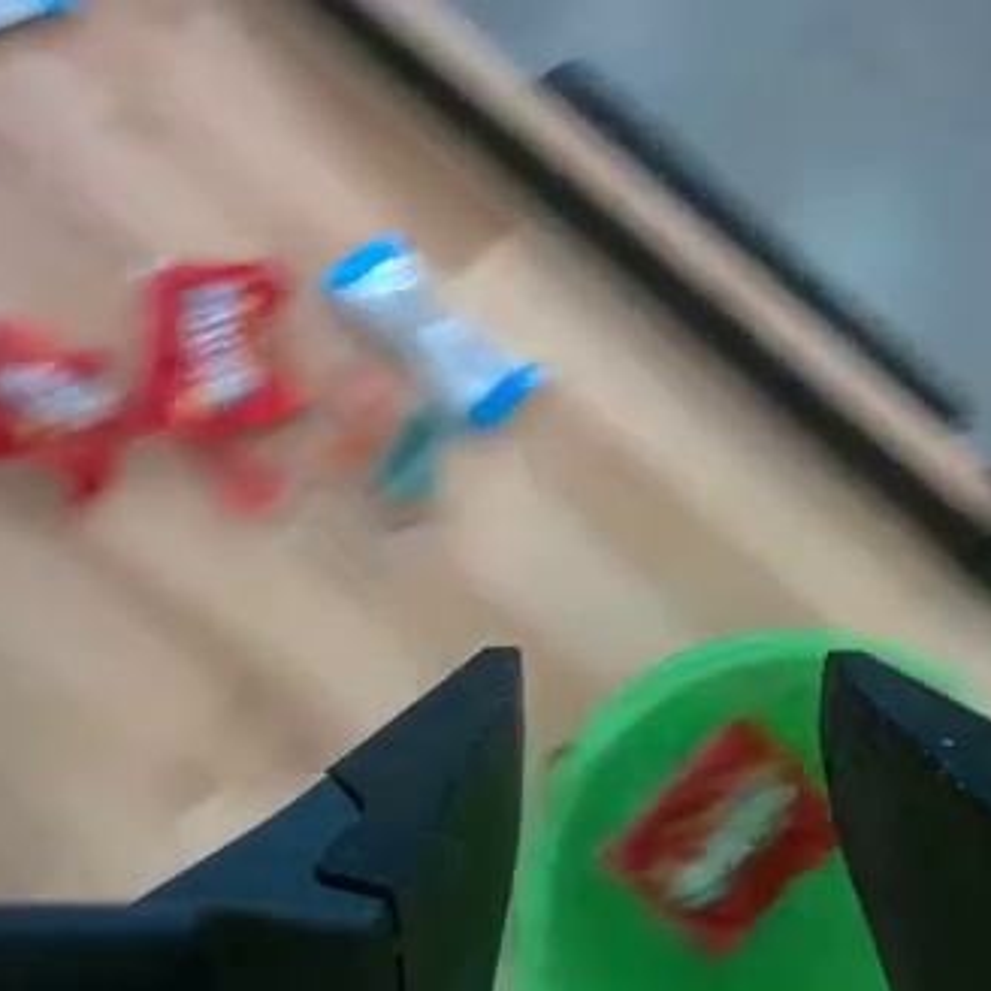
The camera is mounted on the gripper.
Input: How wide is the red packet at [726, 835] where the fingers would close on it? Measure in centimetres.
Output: 8.1 cm
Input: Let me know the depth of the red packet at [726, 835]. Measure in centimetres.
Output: 39.6 cm
